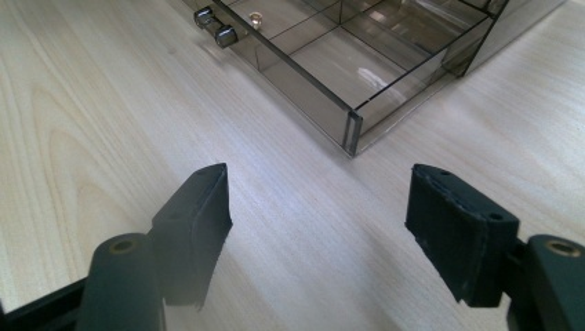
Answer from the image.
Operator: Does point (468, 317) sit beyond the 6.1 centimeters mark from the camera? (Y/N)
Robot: Y.
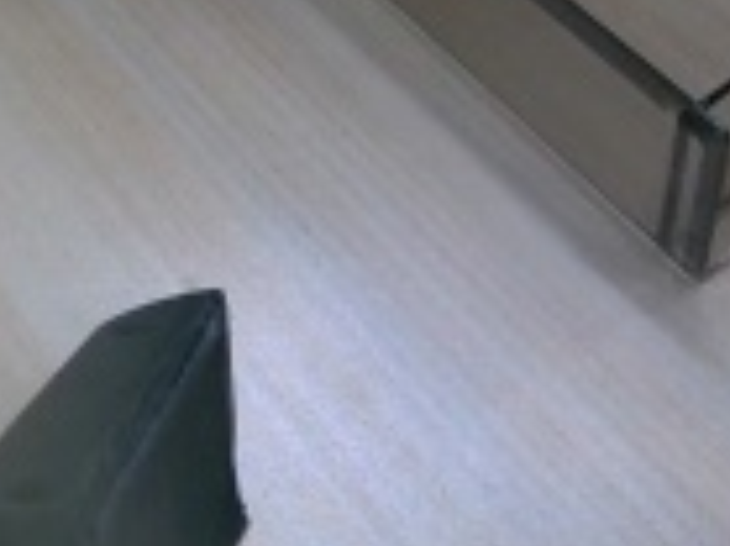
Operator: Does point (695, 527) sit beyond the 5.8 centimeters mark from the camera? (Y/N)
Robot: Y.
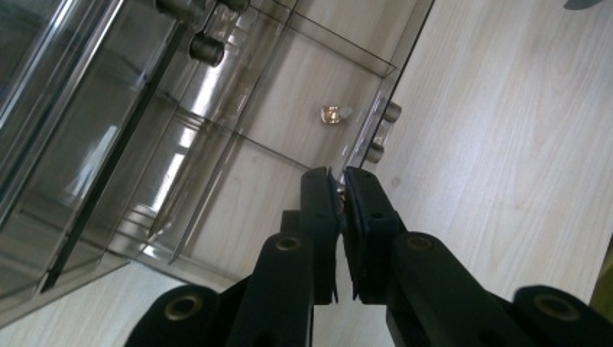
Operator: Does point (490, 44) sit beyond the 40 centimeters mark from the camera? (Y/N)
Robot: N.
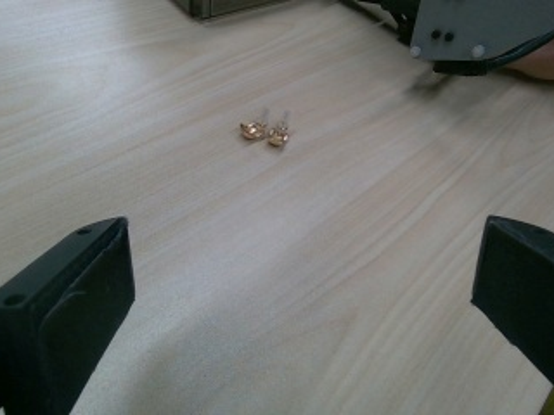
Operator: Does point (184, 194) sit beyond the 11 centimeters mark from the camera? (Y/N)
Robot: Y.
